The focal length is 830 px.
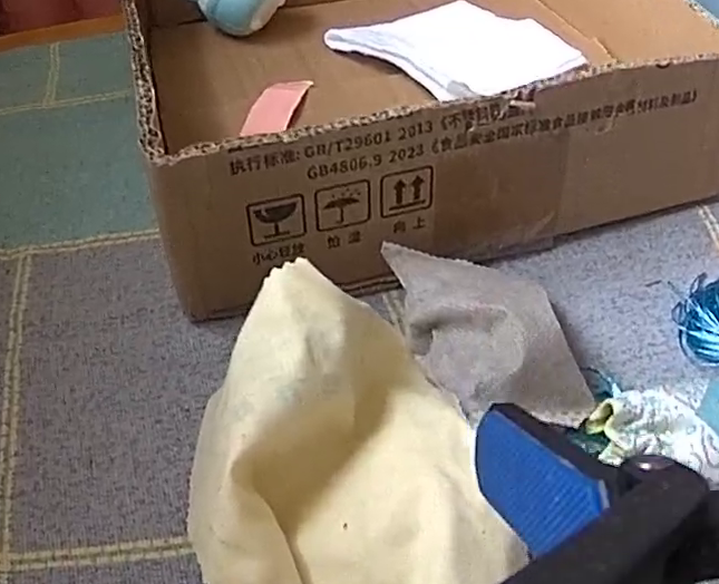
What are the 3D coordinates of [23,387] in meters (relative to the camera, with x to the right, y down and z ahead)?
(-0.123, 0.037, 0.290)

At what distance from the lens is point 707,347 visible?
0.968 feet

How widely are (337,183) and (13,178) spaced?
0.19 metres

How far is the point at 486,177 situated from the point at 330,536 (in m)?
0.14

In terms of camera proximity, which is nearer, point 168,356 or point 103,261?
point 168,356

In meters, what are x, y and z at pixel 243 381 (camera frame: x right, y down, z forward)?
(-0.033, 0.026, 0.239)

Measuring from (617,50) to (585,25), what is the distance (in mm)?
35

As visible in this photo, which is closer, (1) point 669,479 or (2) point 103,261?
(1) point 669,479

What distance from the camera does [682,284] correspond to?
330mm

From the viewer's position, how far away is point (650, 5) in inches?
14.89

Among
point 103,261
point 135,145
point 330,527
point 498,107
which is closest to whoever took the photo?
point 330,527

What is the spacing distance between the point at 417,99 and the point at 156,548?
246mm

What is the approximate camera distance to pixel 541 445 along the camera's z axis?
0.12 metres

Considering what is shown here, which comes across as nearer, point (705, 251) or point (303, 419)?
point (303, 419)

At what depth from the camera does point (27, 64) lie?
0.47 meters

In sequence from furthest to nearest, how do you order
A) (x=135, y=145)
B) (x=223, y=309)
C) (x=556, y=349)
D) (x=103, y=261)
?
(x=135, y=145) → (x=103, y=261) → (x=223, y=309) → (x=556, y=349)

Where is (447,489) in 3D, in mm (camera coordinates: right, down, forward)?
(26, 57, 234)

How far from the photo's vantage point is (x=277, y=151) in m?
0.27

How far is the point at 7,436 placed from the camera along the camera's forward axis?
0.27m

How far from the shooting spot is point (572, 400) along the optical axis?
263 mm

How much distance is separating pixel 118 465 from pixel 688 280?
237 millimetres

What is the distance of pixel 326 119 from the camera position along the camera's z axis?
385 millimetres

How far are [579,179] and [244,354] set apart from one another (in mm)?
157
